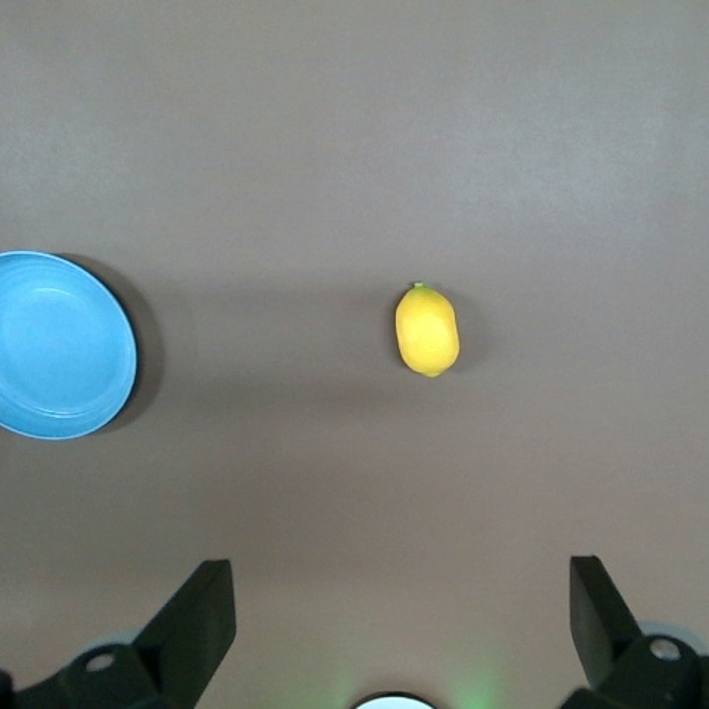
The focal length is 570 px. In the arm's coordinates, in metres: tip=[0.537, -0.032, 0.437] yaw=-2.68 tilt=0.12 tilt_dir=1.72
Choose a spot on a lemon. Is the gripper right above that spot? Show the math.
Lemon: at (426, 321)
Where the gripper would land: (439, 328)
Offset right in the picture ~ -0.011 m
Offset up in the picture ~ 0.007 m
Picture right, in the arm's axes = (cos(yaw), sin(yaw)) = (cos(-2.68), sin(-2.68)) = (-0.895, -0.445)
Picture up, in the arm's axes = (-sin(yaw), cos(yaw)) = (0.445, -0.895)
Move = offset right * picture right + offset up * picture up = -0.011 * (-0.895, -0.445) + 0.007 * (0.445, -0.895) = (0.013, -0.001) m
Goal = tip + move = (0.537, -0.032) + (0.013, -0.001) = (0.550, -0.033) m
Distance to move = sqrt(0.013**2 + (-0.001)**2) = 0.013 m
Lined up (within 0.02 m)? 0.013 < 0.02, so yes
